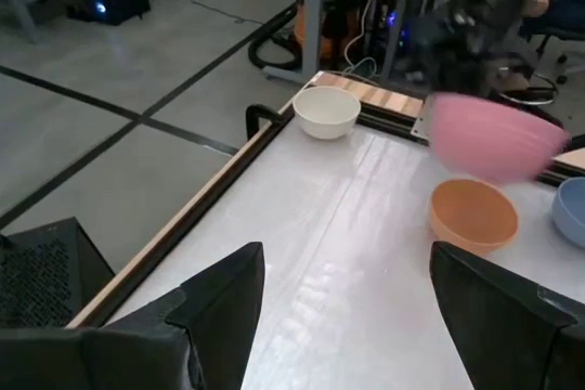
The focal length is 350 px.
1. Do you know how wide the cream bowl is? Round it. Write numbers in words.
Fifteen centimetres
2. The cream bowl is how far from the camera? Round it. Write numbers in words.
Eighty-six centimetres
